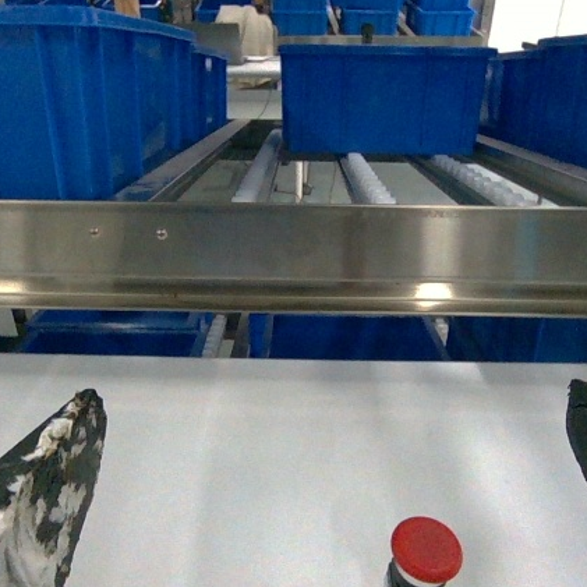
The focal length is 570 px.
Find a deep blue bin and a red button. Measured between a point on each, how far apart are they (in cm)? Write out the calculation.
Deep blue bin: at (374, 332), depth ≈ 119.6 cm
Red button: at (427, 551), depth ≈ 30.6 cm
Gap across the image ≈ 10.2 cm
Depth gap = 119.6 - 30.6 = 89.0 cm
Straight-line distance = sqrt(gap across the image^2 + depth gap^2) = sqrt(10.2^2 + 89.0^2) = 89.6 cm
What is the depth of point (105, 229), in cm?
46.8
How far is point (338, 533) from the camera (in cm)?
39.6
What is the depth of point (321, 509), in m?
0.413
